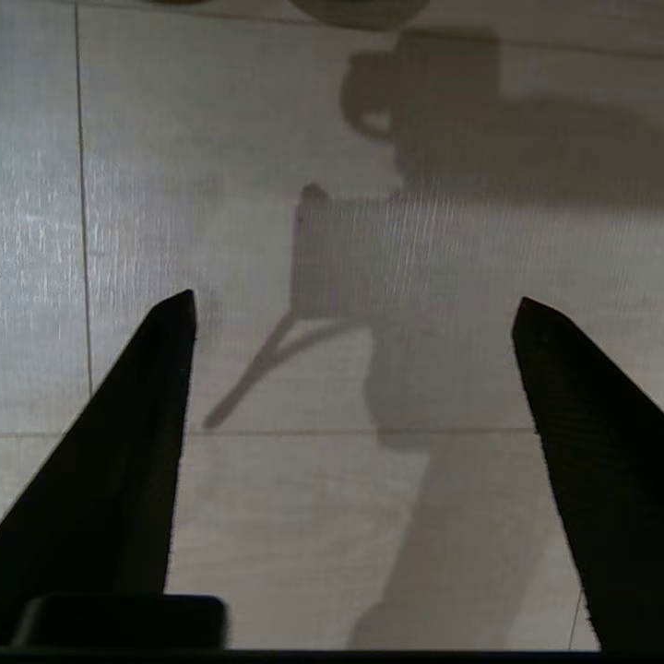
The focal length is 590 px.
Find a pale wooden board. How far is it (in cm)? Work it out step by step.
Location: (662, 195)
Edges: (491, 45), (491, 426)
Apparent size = 426 − 45 = 381 px
Physical size ≈ 18.7 cm
Depth = focal length × physical size ÷ apparent size = 590 × 18.7 ÷ 381 = 29.0 cm
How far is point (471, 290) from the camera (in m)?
0.295
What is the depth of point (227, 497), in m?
0.308
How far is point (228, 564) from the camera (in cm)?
31.9
